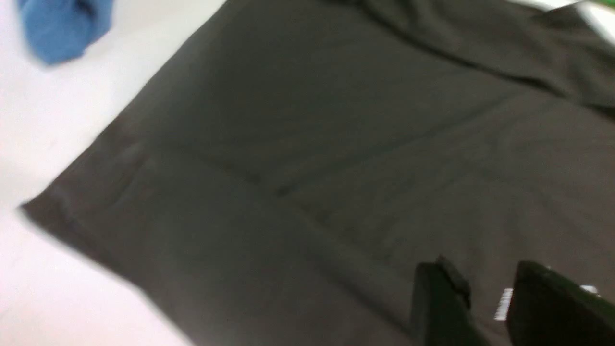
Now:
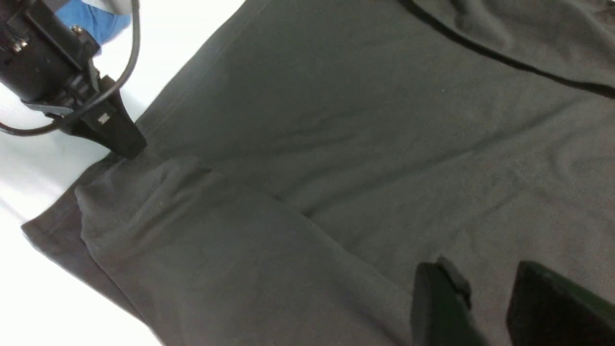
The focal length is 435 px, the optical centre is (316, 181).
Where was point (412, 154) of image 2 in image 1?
[374, 140]
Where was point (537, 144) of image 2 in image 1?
[481, 130]
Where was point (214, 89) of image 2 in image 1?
[193, 84]
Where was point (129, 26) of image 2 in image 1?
[109, 29]
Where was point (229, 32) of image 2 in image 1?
[206, 34]
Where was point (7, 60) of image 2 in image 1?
moved
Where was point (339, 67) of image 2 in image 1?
[309, 65]
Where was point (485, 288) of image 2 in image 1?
[437, 251]
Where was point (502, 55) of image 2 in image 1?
[452, 54]
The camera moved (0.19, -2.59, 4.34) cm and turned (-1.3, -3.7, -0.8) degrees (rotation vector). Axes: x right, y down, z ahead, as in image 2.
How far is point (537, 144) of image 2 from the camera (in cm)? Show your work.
Same point in image 1: (481, 130)
Lens distortion: small
Without the rotation = (481, 130) rotated by (1.3, 3.7, 0.8) degrees = (515, 121)
Disparity in y = 121 − 144 = -23 px
Pixels from centre = 121 − 181 = -60 px
Depth = (focal length × move down − pixels from centre × move ahead) ÷ disparity = (435 × (-2.59) − (-60) × 4.34) ÷ (-23) = (-1126.65 − (-260.4)) ÷ (-23) = -866.25 ÷ (-23) = 37.7 cm
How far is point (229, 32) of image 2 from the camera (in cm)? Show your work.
Same point in image 1: (206, 34)
Lens distortion: small
Without the rotation = (206, 34) rotated by (1.3, 3.7, 0.8) degrees = (237, 24)
Disparity in x = 237 − 229 = 8 px, too small to triangulate
Depth ≈ 50.6 cm
